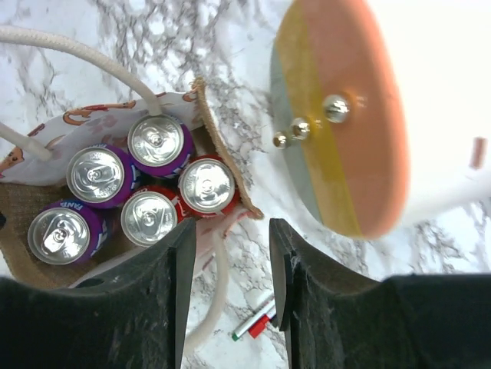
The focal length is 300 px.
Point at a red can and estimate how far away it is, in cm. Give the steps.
Position in the image: (210, 194)
Opposite edges: (197, 157), (217, 215)
Size in the image = √((217 - 197)² + (215 - 157)²) = 61 px
True size ≈ 6.0 cm
Depth = focal length · true size / size in the image = 300 · 6.0 / 61 = 29.5 cm
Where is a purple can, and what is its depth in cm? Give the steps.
Position in the image: (103, 176)
Opposite edges: (78, 152), (126, 199)
Size in the image = √((126 - 78)² + (199 - 152)²) = 67 px
True size ≈ 6.3 cm
Depth = focal length · true size / size in the image = 300 · 6.3 / 67 = 28.2 cm
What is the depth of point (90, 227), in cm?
29.2
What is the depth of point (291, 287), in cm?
9.4
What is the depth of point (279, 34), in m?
0.312
